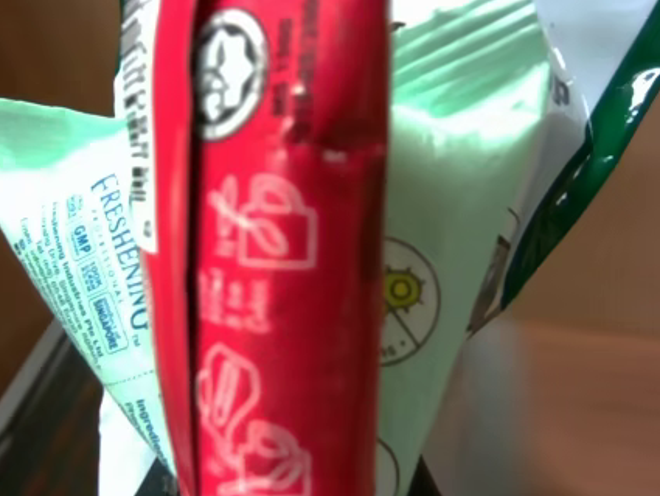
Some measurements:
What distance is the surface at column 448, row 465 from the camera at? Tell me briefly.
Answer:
Its depth is about 521 millimeters.
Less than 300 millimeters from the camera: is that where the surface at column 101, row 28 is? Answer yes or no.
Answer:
no
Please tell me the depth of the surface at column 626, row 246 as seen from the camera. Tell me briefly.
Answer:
That's 521 millimeters.
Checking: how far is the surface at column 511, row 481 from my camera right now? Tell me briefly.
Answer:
The surface at column 511, row 481 sits about 503 millimeters away.
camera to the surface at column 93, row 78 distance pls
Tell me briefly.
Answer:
It's roughly 533 millimeters from the lens.
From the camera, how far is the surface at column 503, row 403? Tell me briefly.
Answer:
562 millimeters or so.
